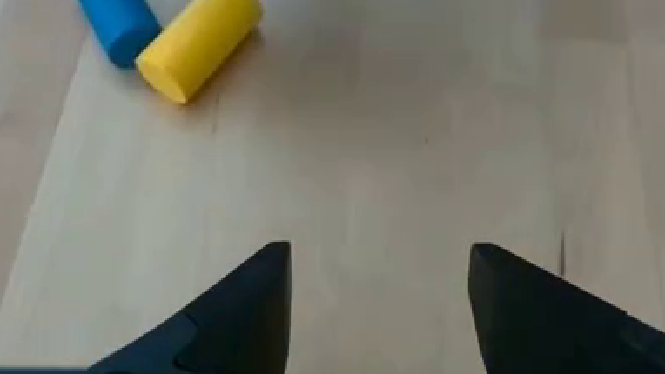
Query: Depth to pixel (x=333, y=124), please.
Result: 27.1 cm
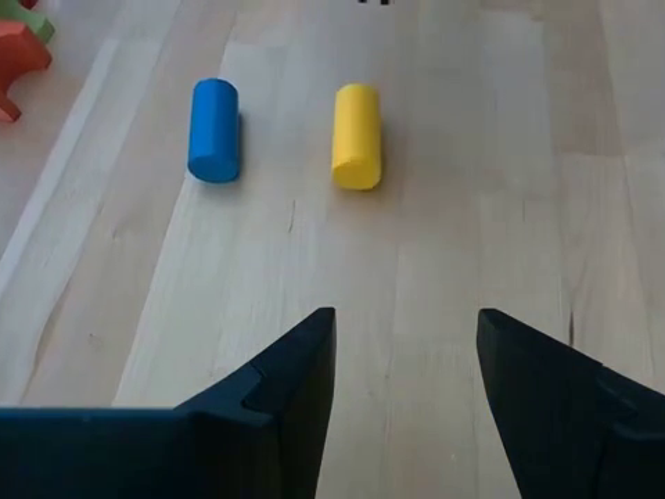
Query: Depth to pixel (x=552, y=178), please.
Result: 27.8 cm
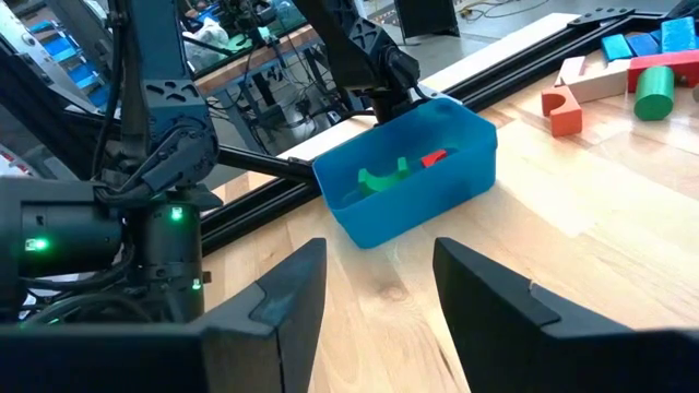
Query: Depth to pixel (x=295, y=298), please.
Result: 6.9 cm
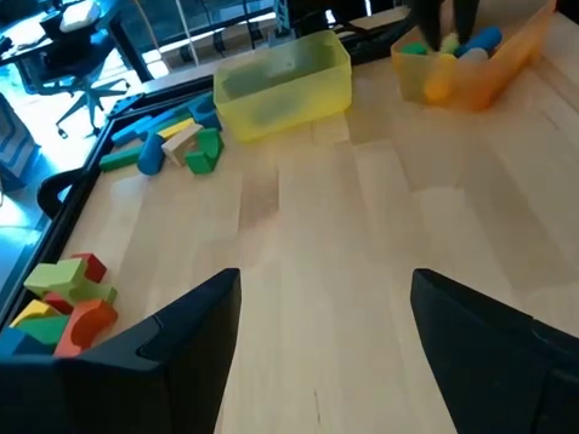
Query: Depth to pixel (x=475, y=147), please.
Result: 42.3 cm
